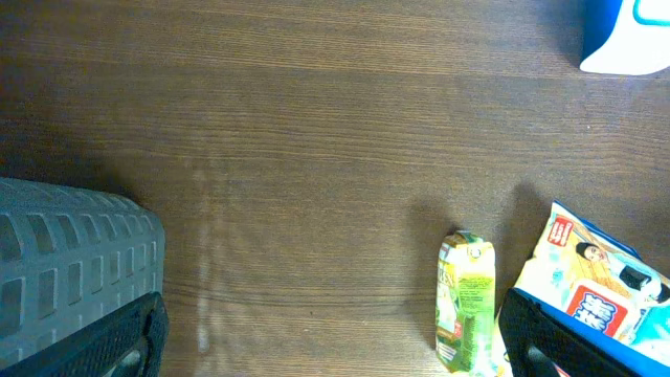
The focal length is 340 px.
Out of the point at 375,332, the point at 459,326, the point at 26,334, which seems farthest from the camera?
the point at 375,332

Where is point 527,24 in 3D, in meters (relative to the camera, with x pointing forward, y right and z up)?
(0.393, 0.222, 0.192)

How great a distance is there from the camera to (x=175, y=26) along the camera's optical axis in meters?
0.39

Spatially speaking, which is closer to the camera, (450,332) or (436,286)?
(450,332)

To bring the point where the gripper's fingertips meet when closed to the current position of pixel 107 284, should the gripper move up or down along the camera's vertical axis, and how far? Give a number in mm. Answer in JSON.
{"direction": "down", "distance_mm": 40}

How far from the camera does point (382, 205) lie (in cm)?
38.7

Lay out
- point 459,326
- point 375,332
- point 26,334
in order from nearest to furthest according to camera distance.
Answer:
point 26,334, point 459,326, point 375,332

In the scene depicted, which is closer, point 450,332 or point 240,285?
point 450,332

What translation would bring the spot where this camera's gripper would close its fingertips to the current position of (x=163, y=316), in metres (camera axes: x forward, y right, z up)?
(0.001, -0.048, -0.002)

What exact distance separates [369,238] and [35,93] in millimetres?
419

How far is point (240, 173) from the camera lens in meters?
0.39

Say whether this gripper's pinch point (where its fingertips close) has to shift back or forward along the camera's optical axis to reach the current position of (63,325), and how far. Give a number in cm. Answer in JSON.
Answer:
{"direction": "forward", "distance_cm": 11.4}

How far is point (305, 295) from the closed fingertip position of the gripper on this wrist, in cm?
30.3

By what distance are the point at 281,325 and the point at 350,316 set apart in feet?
0.26

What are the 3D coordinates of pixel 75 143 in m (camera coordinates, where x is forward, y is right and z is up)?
(0.387, -0.300, 0.052)

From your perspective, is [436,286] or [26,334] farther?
[436,286]

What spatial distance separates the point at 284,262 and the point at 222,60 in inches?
9.56

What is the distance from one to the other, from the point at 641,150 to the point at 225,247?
491 mm

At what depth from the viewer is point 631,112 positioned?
0.39 m

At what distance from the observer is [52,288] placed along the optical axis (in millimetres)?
202

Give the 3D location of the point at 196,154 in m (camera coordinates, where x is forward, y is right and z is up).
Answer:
(0.388, -0.161, 0.040)

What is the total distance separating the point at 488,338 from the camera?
1.062 feet

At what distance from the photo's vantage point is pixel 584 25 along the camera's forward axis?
393mm

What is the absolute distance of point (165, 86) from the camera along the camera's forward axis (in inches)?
15.34

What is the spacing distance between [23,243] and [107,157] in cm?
23.2

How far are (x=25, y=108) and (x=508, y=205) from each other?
566 mm

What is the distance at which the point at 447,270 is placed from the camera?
35.2 cm
